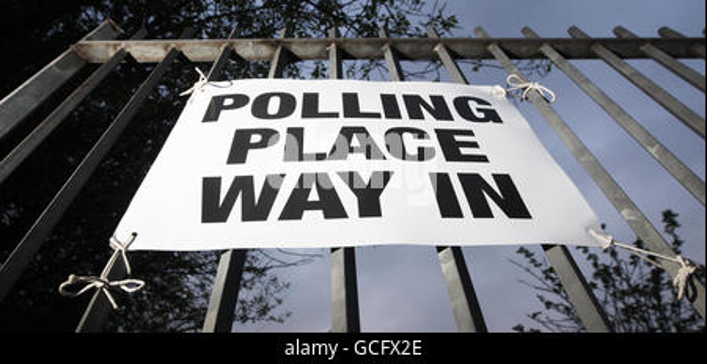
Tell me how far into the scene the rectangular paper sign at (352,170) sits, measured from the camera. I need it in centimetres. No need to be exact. 65 cm
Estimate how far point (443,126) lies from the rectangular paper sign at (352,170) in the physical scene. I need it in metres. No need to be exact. 0.21 m
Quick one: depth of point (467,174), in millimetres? 658 mm
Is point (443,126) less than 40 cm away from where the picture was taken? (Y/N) N
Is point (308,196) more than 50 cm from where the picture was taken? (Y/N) Y
